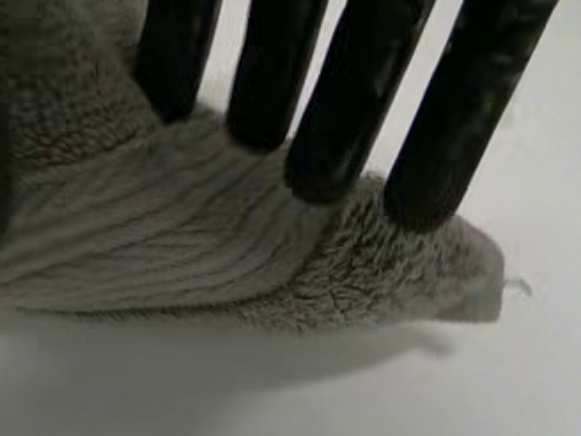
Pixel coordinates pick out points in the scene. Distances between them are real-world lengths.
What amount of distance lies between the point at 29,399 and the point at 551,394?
16.9 centimetres

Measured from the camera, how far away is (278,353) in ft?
0.591

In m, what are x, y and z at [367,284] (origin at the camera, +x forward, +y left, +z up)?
(0.183, -0.019, -0.017)

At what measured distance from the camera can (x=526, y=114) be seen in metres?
0.344

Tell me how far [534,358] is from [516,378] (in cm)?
1.4

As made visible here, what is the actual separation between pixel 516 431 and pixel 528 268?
73mm

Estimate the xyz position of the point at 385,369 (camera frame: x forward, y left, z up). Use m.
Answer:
(0.200, -0.026, -0.043)

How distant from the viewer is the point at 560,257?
11.22 inches

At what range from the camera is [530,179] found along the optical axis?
308mm

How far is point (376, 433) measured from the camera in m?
0.185

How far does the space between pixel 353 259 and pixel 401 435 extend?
50 mm

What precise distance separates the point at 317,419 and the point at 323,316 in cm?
2.7

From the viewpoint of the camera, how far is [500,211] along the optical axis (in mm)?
282

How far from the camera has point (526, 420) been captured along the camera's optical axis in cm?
22.1

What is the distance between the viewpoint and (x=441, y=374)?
0.212 m

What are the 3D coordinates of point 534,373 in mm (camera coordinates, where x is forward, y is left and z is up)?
(236, -78, -51)

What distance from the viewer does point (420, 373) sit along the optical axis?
0.207m

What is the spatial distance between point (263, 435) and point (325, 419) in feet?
0.066
